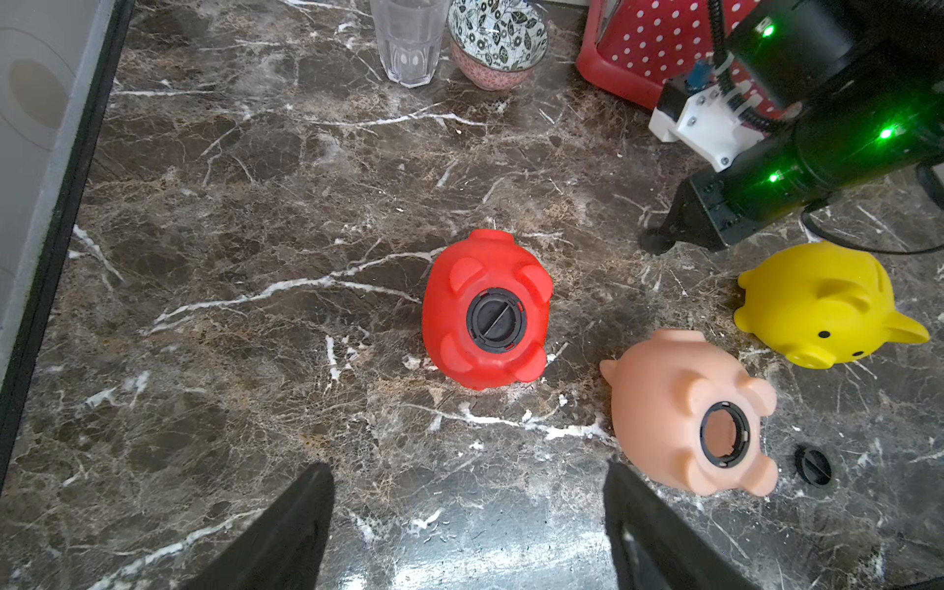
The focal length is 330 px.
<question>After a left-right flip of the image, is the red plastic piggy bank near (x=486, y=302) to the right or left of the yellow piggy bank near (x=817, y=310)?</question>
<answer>right</answer>
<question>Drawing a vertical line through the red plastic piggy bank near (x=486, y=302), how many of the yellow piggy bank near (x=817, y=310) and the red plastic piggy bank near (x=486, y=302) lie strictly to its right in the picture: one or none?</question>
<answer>one</answer>
